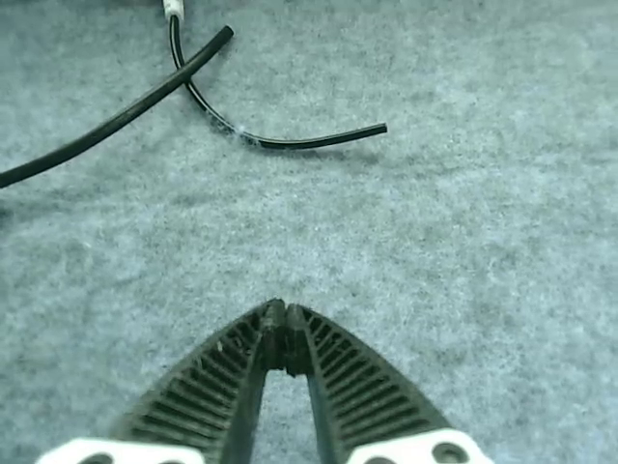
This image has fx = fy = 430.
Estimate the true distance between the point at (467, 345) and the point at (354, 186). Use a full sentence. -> Taking depth into account, the point at (467, 345) and the point at (354, 186) are 72 mm apart.
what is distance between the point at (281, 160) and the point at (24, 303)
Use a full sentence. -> The actual distance between the point at (281, 160) and the point at (24, 303) is close to 108 mm.
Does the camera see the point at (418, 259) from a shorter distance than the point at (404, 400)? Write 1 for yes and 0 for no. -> 0
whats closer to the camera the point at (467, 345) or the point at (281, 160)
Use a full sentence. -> Weighing the point at (467, 345) against the point at (281, 160) for camera distance, the nearer is the point at (467, 345).
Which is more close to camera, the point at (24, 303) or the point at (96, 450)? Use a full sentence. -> Between the point at (24, 303) and the point at (96, 450), the one that comes first in depth is the point at (96, 450).
